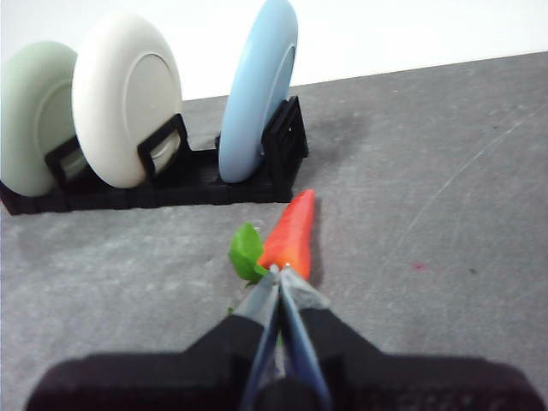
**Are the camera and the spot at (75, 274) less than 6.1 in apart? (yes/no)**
No.

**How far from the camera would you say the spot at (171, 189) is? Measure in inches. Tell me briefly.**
Around 18 in.

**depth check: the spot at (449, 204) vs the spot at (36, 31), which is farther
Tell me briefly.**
The spot at (36, 31), I'd say.

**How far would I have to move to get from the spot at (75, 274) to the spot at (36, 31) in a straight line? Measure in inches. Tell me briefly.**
Around 28 in.

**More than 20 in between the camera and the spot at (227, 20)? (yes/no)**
Yes.

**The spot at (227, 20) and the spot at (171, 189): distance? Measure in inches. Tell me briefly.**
~17 in

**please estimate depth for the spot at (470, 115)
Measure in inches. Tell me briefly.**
About 19 in.

